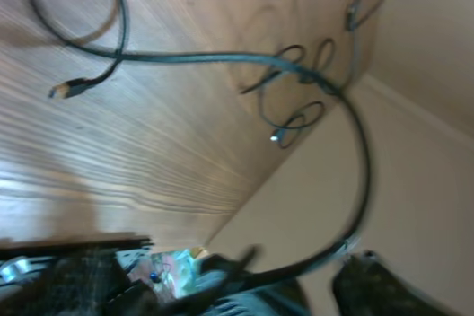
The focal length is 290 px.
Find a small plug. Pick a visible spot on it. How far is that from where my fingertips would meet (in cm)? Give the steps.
Where the fingertips would meet: at (222, 265), depth ≈ 9.5 cm
Small plug: at (69, 89), depth ≈ 28.1 cm
Ahead = object depth - fingertip depth = 28.1 - 9.5 = 18.6 cm
Right of the fingertips ≈ -15.1 cm
Down from the fingertips ≈ -10.5 cm
Straight-line distance = √(ahead² + right² + down²) = √(18.6² + (-15.1)² + (-10.5)²) = 26.2 cm
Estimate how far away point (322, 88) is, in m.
0.750
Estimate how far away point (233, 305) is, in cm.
17.4
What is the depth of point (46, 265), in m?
0.407
